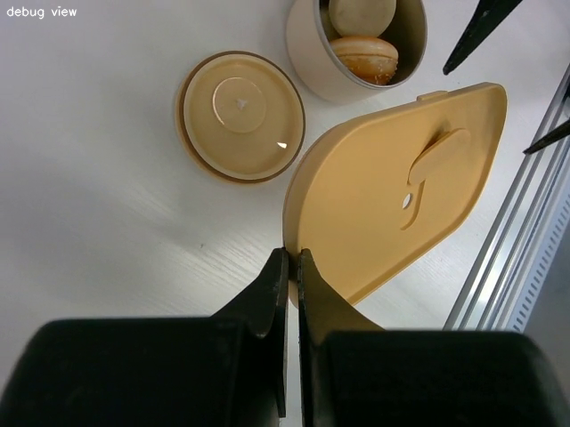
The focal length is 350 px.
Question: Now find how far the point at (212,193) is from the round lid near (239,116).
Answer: about 69 mm

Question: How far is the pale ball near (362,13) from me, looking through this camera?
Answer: about 309 mm

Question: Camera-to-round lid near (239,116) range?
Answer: about 295 mm

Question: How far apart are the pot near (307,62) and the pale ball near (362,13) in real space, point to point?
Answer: about 69 mm

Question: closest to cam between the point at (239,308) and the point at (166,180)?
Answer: the point at (239,308)

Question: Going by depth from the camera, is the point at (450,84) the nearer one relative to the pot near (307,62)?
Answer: no

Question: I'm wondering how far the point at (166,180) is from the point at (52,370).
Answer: about 265 mm

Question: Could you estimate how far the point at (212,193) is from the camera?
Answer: about 297 mm

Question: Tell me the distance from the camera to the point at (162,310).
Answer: about 283 mm

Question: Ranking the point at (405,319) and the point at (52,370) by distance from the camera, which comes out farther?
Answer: the point at (405,319)

